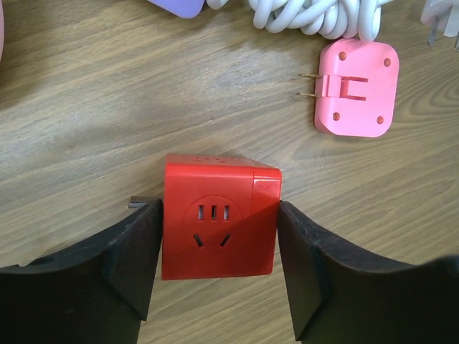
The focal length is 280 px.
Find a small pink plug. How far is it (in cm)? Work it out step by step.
Location: (356, 84)
Endpoints: (315, 83), (395, 92)
Span in pixels = √((395 − 315)² + (92 − 83)²) = 81 px
Physical span ≈ 5.9 cm
Distance from the camera = focal length × physical span ÷ span in pixels = 280 × 5.9 ÷ 81 = 20.4 cm
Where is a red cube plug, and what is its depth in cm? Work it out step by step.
Location: (222, 200)
Endpoints: (164, 217), (276, 221)
Span in pixels = √((276 − 164)² + (221 − 217)²) = 112 px
Physical span ≈ 5.4 cm
Distance from the camera = focal length × physical span ÷ span in pixels = 280 × 5.4 ÷ 112 = 13.5 cm
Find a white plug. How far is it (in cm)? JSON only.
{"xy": [440, 13], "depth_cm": 15.6}
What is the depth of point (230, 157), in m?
0.19
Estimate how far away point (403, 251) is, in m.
0.24
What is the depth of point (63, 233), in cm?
17.8
